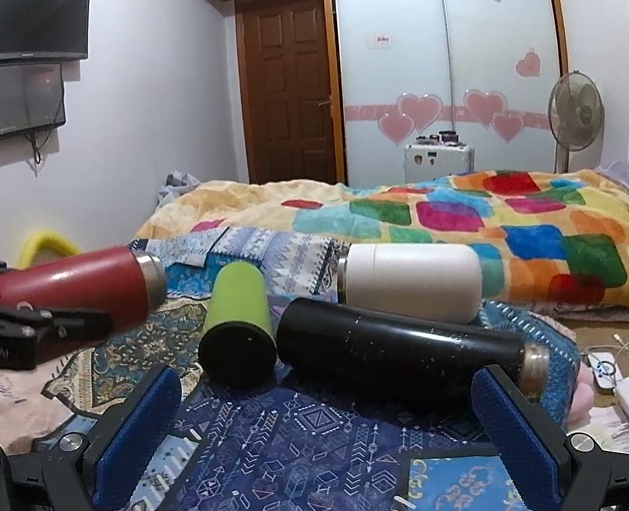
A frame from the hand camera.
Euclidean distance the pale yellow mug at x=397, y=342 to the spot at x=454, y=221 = Not in frame
patterned cloth visible = True
